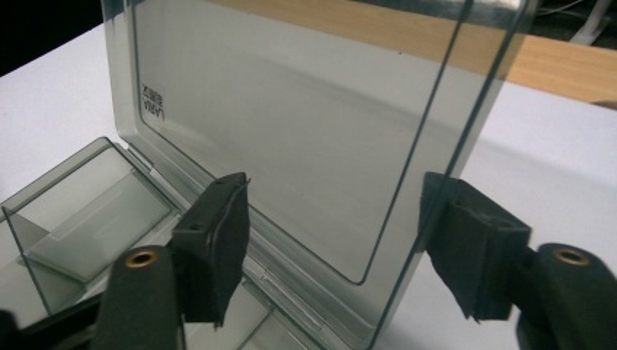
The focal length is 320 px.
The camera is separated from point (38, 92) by 34.0 centimetres.
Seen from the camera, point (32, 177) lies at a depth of 25.5 centimetres.
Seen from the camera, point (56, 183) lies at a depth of 18.5 centimetres.
